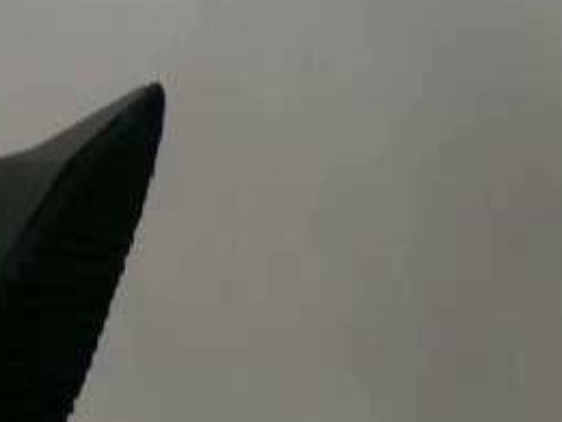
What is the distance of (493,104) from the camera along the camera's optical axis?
425 mm

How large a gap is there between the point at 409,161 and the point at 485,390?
138 mm

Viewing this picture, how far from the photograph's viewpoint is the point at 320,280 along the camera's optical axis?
1.594ft

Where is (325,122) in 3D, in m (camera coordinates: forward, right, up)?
(0.451, 0.029, 0.043)

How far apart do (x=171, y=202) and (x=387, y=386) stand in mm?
178

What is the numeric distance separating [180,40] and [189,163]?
0.063 meters

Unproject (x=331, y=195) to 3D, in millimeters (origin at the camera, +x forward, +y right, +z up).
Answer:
(465, 35, 8)

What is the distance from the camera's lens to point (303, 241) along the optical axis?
1.572 ft

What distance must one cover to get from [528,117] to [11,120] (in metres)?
0.340

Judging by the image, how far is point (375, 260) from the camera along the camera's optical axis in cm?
47.4

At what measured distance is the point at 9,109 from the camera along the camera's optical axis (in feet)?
1.613

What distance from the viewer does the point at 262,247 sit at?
48.6 cm

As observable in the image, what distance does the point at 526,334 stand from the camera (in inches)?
18.45

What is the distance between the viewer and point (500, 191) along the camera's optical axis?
1.449ft

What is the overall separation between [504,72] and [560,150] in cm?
5.3

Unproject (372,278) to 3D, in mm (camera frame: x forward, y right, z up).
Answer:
(478, 63, -34)

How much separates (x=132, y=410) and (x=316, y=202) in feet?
0.621

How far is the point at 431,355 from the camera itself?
0.487 m
